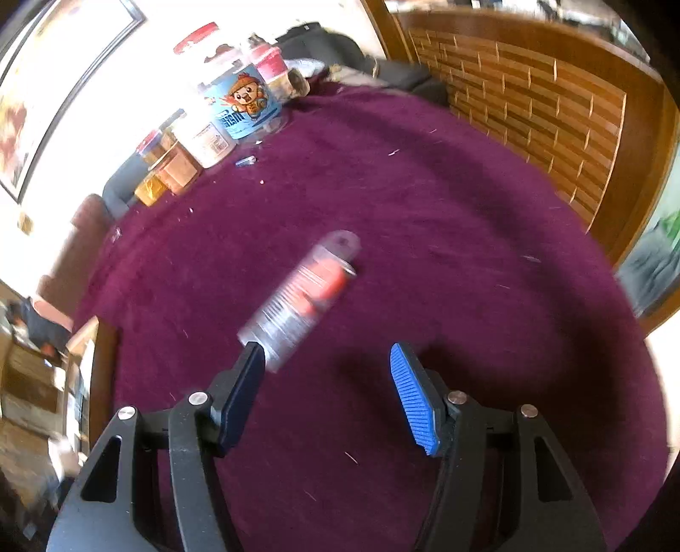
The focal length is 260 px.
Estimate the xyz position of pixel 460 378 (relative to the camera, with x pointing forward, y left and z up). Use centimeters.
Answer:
(11.7, -7.0, -5.2)

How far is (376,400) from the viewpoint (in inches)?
5.14

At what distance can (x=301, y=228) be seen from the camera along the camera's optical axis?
22.4cm

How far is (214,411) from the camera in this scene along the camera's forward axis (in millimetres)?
68

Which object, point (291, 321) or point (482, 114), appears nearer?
point (291, 321)

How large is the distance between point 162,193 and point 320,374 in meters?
0.574

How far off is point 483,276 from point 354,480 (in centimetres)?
13.8

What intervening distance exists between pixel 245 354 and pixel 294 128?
1.117ft

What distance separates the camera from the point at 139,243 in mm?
412

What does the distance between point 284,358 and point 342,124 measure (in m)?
0.274

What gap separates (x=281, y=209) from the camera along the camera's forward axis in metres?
0.251

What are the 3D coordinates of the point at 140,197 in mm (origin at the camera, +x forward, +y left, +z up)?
(498, 456, 198)

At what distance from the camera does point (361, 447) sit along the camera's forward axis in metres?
0.119

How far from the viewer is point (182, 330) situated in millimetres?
226

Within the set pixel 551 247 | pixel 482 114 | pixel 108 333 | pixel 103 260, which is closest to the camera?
pixel 551 247

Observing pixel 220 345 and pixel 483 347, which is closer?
pixel 483 347

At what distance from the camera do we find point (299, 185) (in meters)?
0.258
